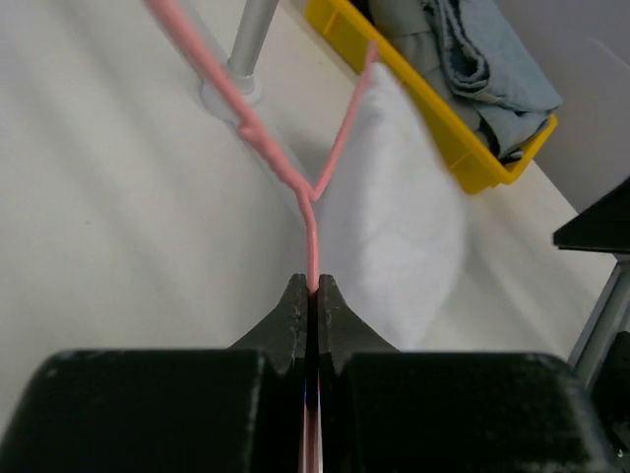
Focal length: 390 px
<question>Tell me the distance from the viewpoint to the spot at pixel (299, 98). In cm, please. Digits only.</question>
<answer>45.0</answer>
<question>Now determine: the spot at pixel (544, 251) or the spot at pixel (25, 155), which is farther from the camera?</question>
<answer>spot at pixel (544, 251)</answer>
<question>What's farther from the viewpoint: the spot at pixel (83, 233) or the spot at pixel (146, 151)?</question>
<answer>spot at pixel (146, 151)</answer>
<question>the depth at the spot at pixel (32, 22) in cm? Digits only.</question>
<answer>34.0</answer>
<question>What distance is the spot at pixel (86, 149) from the camera at in cm? Digits only.</question>
<answer>30.7</answer>
